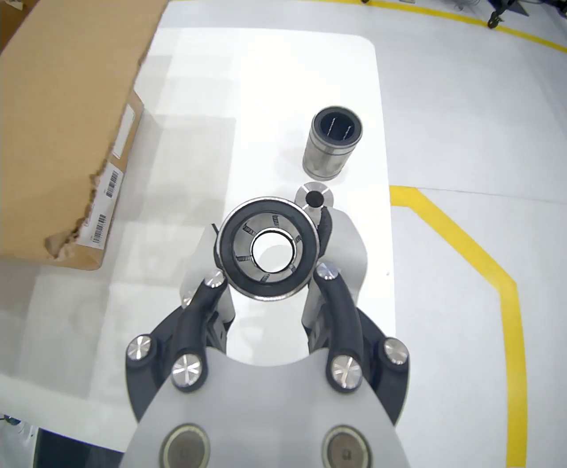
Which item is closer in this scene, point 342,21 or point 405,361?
point 405,361

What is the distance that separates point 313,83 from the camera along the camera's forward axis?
0.31 m

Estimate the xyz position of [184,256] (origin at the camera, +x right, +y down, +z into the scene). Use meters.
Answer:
(-0.104, 0.038, 0.245)

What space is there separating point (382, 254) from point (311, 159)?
13.7 cm

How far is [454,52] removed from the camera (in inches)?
46.10

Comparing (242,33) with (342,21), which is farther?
(342,21)

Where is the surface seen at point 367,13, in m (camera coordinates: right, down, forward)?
(0.625, -1.391, 1.278)

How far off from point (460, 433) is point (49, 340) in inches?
47.31

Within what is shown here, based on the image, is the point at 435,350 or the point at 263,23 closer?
the point at 435,350

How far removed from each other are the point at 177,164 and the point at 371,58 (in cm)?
34.1

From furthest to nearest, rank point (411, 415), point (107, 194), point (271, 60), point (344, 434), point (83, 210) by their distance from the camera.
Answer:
1. point (411, 415)
2. point (271, 60)
3. point (107, 194)
4. point (83, 210)
5. point (344, 434)

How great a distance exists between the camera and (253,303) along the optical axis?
23.1cm

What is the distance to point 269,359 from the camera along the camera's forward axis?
8.48 inches

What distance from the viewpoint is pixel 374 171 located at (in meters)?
0.27

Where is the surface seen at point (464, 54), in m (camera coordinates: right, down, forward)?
(1.207, -1.069, 1.168)

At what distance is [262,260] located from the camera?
0.24 metres

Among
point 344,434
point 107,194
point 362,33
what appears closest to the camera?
point 344,434

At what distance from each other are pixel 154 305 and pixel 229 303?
188 mm

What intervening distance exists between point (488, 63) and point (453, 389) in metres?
1.83

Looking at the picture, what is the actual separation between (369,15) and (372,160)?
1.71m

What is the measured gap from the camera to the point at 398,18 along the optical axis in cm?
126.4

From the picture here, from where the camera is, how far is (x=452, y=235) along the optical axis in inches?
34.05

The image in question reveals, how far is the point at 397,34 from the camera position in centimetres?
121.7
